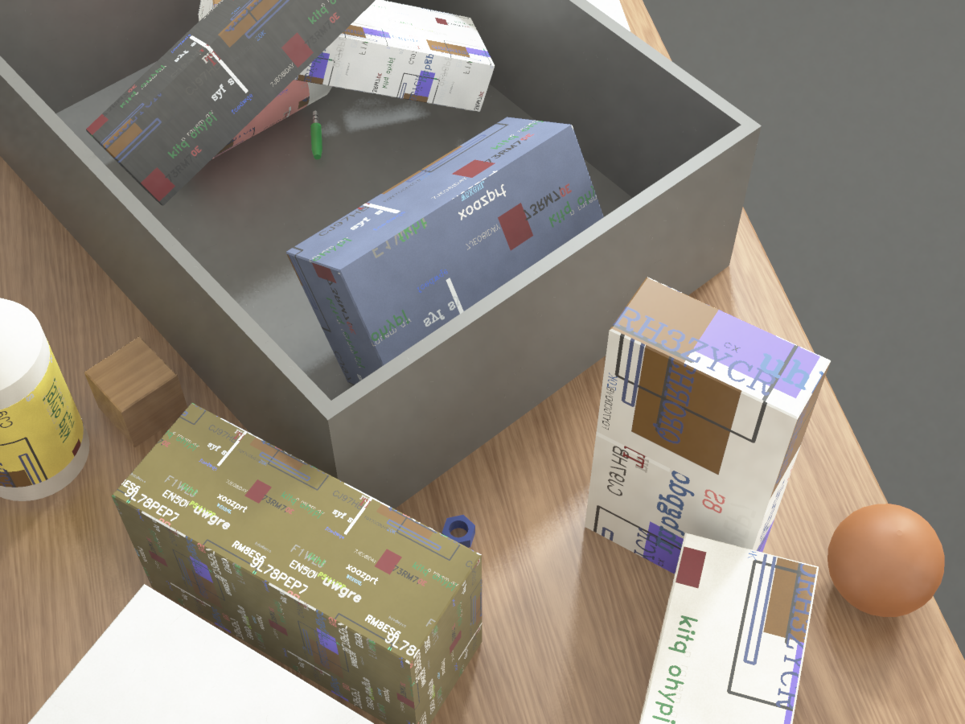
* **viewer distance to the cube at (x=137, y=391):** 74.0 centimetres
* **Distance (the spot at pixel (x=753, y=498), the cube at (x=137, y=391)):** 34.1 centimetres
* **depth to the box at (x=695, y=426):** 60.6 centimetres
* **the spot at pixel (x=487, y=1) depth beyond the spot at pixel (x=247, y=672):** 29.0 centimetres
* **closest to lens, the spot at pixel (x=343, y=48) or the spot at pixel (x=446, y=627):** The spot at pixel (x=446, y=627)
* **the spot at pixel (x=753, y=498) depth value:** 62.1 centimetres
* **dist the box at (x=695, y=426) to the spot at pixel (x=446, y=627):** 14.6 centimetres
